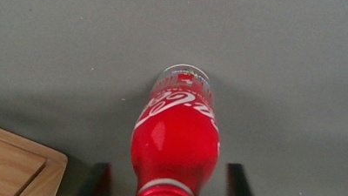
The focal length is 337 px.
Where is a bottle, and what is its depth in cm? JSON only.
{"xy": [173, 150], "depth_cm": 16.1}
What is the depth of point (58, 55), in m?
0.29
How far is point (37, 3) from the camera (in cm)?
28.6
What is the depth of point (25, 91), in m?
0.30
